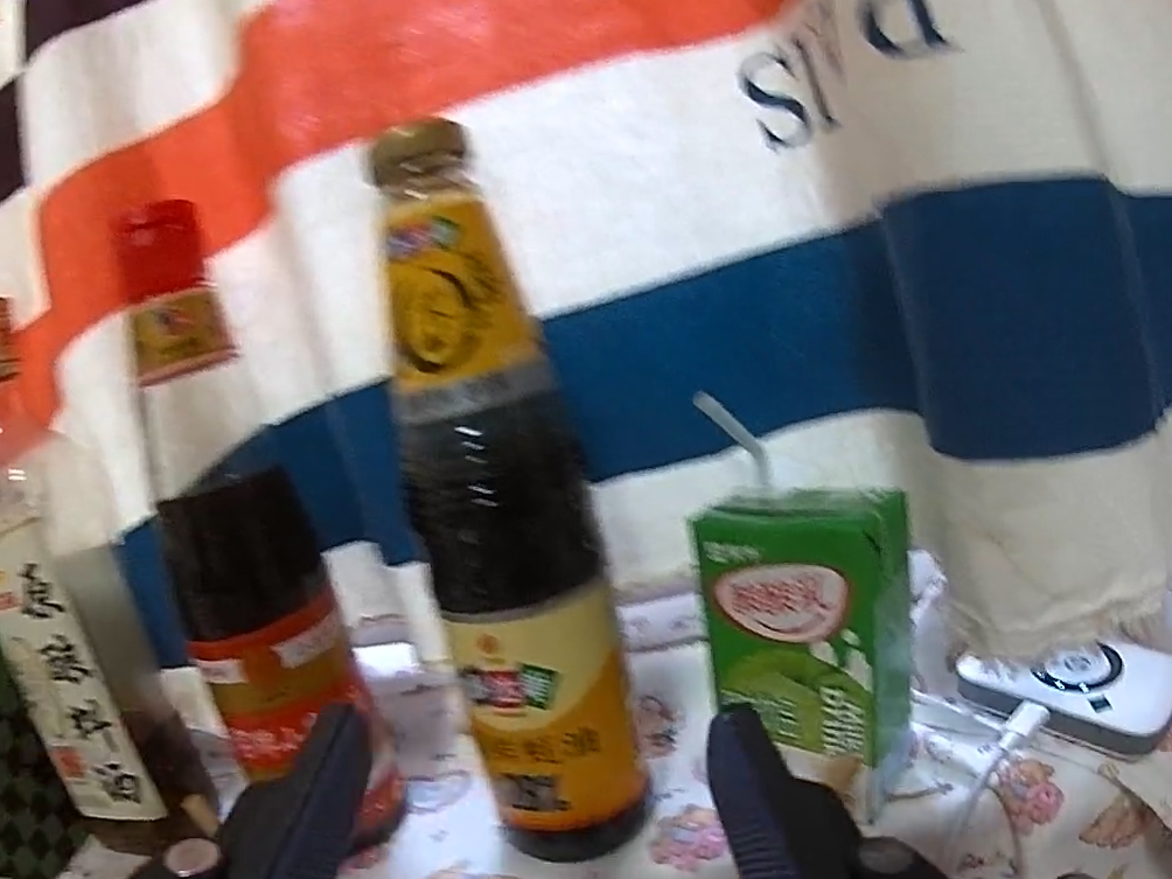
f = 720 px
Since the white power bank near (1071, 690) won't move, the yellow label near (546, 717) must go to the right in the image to meet it.
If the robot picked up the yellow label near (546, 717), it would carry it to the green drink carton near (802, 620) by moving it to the right in the frame.
